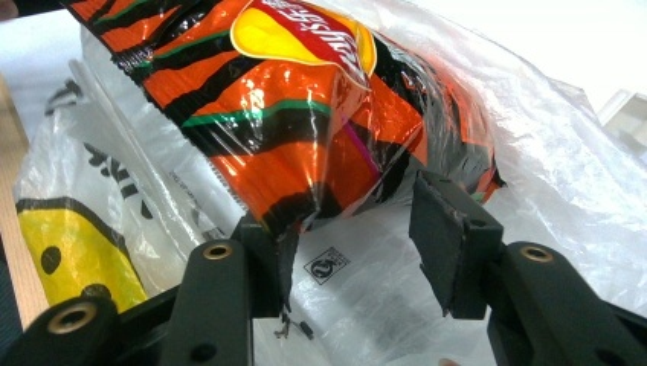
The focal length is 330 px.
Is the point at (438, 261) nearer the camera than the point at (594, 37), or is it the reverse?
point at (438, 261)
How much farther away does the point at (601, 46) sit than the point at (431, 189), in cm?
21.6
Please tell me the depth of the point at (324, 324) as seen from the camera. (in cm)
16.7
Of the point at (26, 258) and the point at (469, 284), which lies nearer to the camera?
point at (469, 284)
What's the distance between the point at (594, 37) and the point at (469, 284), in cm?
35.5
